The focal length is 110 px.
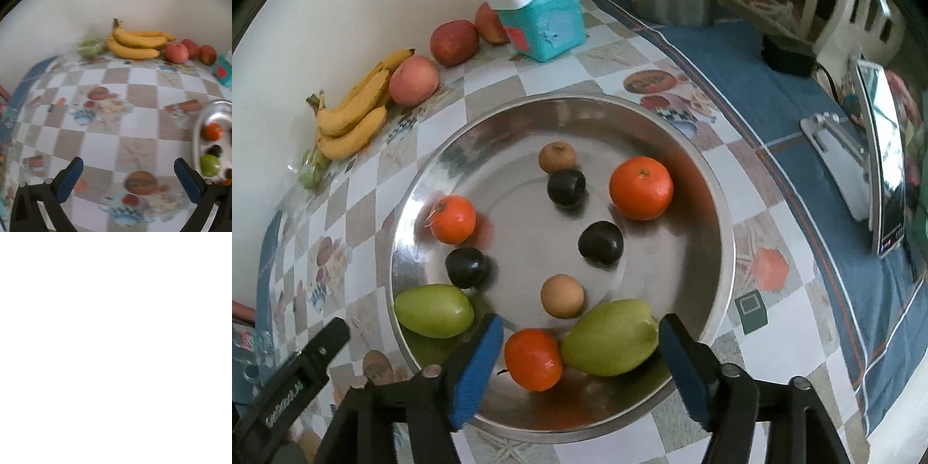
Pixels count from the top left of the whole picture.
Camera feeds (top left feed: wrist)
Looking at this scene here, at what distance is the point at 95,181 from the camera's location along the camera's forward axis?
15.5 cm

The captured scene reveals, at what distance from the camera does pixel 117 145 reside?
0.182 meters

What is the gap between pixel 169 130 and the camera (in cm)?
17.8

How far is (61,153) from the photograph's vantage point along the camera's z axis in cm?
19.1

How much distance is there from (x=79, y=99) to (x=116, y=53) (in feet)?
0.594

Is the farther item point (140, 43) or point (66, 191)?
point (140, 43)

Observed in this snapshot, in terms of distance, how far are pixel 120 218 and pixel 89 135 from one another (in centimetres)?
15.6

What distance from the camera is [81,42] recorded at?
1.273 ft

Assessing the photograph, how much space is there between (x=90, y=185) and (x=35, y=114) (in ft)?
0.860

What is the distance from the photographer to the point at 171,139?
0.169 meters

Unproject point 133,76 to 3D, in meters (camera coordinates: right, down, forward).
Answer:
(0.041, -0.100, 0.258)

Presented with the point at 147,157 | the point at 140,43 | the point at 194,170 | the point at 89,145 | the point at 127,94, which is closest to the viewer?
the point at 194,170

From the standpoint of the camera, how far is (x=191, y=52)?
25.3 cm

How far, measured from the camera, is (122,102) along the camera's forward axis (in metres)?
0.224

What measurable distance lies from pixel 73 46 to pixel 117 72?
0.289 meters

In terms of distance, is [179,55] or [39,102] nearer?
[179,55]

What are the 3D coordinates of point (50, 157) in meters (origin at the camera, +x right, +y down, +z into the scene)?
(-0.141, 0.082, 0.190)
